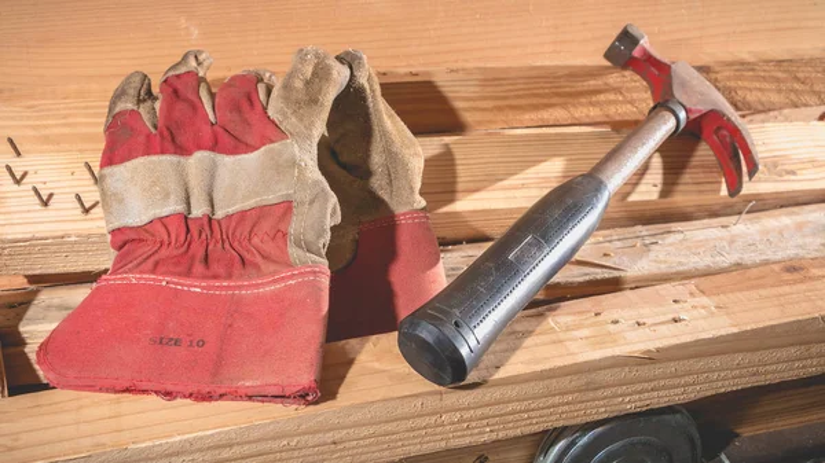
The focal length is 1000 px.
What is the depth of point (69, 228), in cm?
67.7
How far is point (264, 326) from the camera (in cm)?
56.2
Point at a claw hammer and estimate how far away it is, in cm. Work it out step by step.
Position in the image: (569, 217)
Edge pixels: (413, 366), (710, 83)
Apparent span = sqrt((710 - 413)^2 + (366 - 83)^2) = 410 px
Actual span: about 24.9 cm
Depth = focal length * actual span / apparent span = 1000 * 24.9 / 410 = 60.7 cm
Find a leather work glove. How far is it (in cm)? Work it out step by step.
Position in the image: (211, 241)
Edge pixels: (167, 397), (257, 73)
Apparent span = sqrt((257 - 167)^2 + (397 - 73)^2) = 336 px
Actual span: about 20.2 cm
Depth = focal length * actual span / apparent span = 1000 * 20.2 / 336 = 60.1 cm
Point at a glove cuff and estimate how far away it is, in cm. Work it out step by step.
Position in the image: (194, 337)
Edge pixels: (37, 351), (323, 331)
Apparent span = sqrt((323 - 37)^2 + (351 - 331)^2) = 287 px
Actual span: about 15.9 cm
Depth = focal length * actual span / apparent span = 1000 * 15.9 / 287 = 55.4 cm
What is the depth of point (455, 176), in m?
0.744
